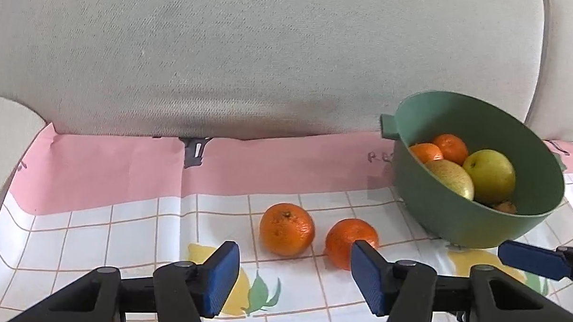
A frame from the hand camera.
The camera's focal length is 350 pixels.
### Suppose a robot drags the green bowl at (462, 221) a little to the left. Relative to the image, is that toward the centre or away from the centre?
toward the centre

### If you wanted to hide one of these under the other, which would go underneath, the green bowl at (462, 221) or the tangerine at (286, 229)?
the tangerine

